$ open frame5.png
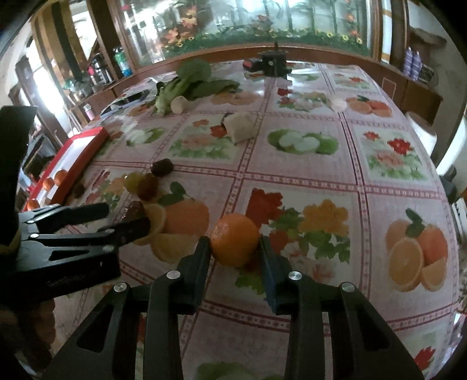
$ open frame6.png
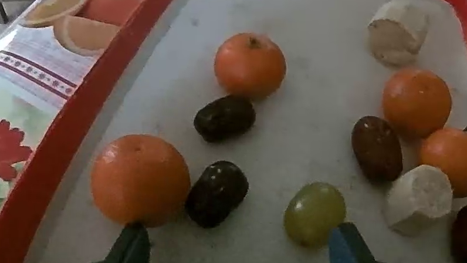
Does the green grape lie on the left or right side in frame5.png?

left

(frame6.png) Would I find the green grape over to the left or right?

right

